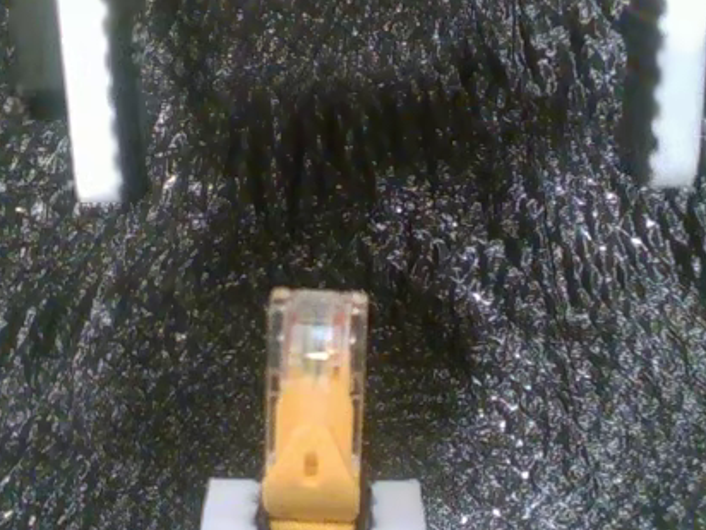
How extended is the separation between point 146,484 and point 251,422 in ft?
0.153

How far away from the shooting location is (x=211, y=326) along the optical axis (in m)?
0.401

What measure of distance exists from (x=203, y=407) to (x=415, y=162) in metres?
0.125

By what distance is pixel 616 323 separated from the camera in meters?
0.399

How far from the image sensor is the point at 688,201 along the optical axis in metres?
0.401

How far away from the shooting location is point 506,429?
39.6cm

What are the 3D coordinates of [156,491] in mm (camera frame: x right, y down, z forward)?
(-75, 87, 397)

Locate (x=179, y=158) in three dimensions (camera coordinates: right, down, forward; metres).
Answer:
(-0.068, -0.042, 0.407)

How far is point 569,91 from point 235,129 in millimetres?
129

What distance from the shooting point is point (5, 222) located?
407 mm

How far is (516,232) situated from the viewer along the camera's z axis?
0.403 metres

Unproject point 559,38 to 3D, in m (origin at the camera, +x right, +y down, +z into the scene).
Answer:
(0.079, -0.087, 0.406)

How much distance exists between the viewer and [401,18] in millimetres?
409

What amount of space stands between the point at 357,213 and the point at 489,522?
0.127m

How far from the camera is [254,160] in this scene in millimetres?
406

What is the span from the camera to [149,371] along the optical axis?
40.1 centimetres

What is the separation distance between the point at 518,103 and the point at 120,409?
7.61 inches

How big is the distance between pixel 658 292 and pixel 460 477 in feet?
0.336
